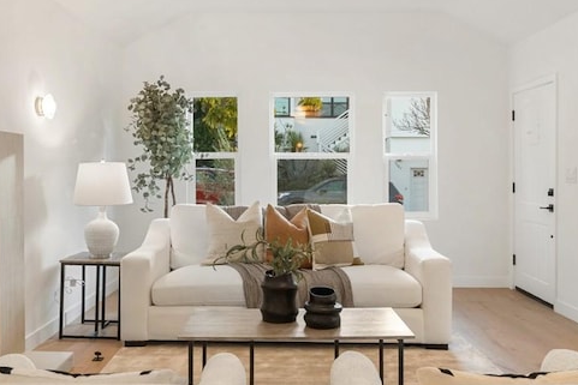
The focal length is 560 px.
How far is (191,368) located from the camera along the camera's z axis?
261cm

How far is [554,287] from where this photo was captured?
15.6ft

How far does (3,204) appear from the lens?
3.12 meters

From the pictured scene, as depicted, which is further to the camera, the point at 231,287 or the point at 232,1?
the point at 232,1

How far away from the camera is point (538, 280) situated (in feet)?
16.7

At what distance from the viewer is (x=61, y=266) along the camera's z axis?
394 cm

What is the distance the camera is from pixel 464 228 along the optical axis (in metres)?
5.69

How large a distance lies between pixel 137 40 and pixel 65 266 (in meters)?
2.52

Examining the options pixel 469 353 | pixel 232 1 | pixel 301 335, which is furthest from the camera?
pixel 232 1

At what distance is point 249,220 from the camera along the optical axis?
13.7 ft

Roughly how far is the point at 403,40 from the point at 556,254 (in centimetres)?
251

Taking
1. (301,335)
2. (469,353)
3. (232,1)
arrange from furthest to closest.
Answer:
(232,1), (469,353), (301,335)

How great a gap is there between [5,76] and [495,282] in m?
4.74

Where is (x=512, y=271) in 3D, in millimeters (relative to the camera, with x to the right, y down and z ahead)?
(2213, 783, 5617)

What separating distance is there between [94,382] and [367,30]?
199 inches

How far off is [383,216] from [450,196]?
65.0 inches

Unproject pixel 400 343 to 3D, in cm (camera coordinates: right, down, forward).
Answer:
(51, 70, 261)

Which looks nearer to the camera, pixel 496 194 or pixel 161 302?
pixel 161 302

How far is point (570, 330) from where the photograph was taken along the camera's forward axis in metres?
4.17

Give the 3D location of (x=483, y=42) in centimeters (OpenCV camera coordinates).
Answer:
(196, -152, 564)

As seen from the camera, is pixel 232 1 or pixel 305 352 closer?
pixel 305 352

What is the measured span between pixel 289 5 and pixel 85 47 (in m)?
1.94

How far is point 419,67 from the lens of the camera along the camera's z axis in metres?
5.66
